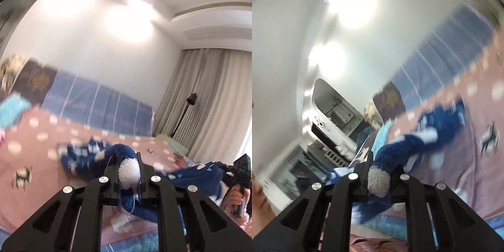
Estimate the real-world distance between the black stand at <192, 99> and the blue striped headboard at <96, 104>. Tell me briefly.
Somewhere around 1.18 metres.
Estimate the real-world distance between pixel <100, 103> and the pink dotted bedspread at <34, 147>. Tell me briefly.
Somewhere around 1.04 metres.
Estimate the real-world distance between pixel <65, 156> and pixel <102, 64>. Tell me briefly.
Somewhere around 1.39 metres.
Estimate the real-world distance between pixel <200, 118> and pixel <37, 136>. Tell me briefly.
Somewhere around 1.73 metres.
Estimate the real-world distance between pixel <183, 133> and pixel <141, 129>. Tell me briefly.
Somewhere around 0.62 metres.
